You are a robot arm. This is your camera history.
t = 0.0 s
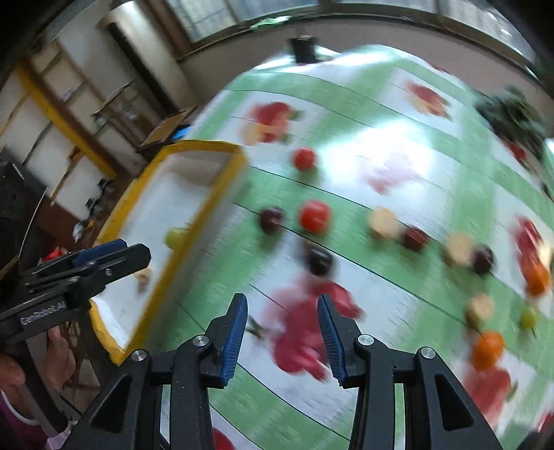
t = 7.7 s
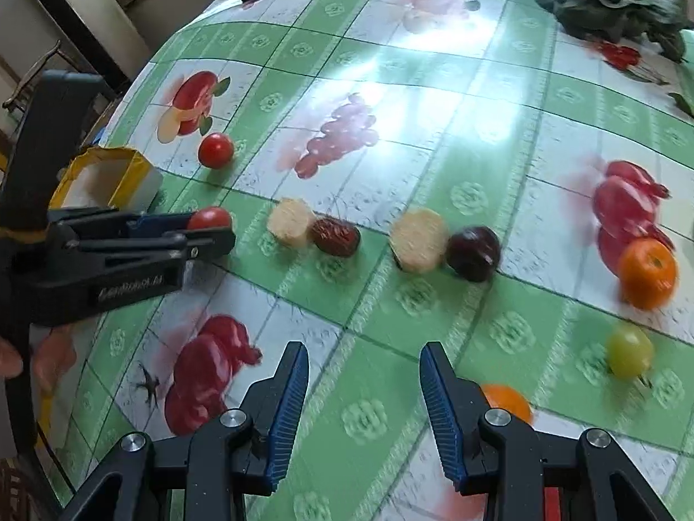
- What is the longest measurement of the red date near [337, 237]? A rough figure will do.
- 3 cm.
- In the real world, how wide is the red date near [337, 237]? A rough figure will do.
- 2 cm.
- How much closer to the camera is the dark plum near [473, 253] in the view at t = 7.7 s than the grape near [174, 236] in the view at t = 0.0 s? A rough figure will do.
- 7 cm.
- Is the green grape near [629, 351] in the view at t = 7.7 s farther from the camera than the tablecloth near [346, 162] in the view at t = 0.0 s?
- Nope.
